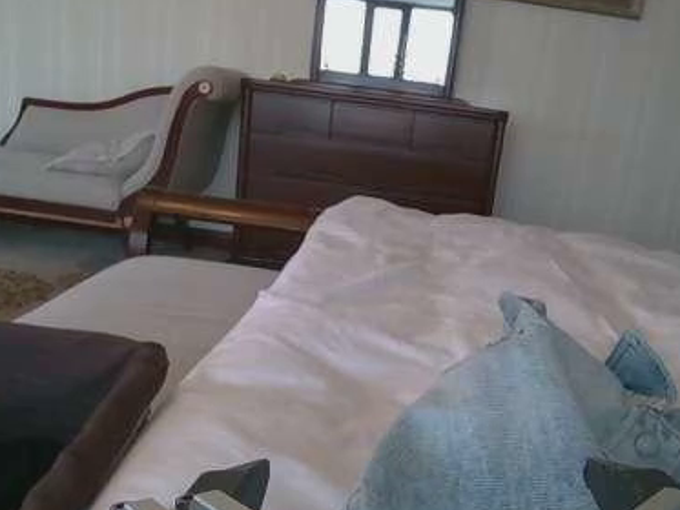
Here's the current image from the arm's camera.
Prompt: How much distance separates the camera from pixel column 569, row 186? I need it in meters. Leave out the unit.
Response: 3.65

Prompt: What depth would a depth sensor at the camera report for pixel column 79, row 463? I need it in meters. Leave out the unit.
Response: 0.43

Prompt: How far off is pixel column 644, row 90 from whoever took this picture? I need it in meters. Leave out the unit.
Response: 3.52

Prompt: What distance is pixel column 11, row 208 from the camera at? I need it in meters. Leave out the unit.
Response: 3.16

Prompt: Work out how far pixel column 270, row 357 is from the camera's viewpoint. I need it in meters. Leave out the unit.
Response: 0.68

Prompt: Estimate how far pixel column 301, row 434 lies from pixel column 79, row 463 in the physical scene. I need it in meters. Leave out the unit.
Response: 0.17

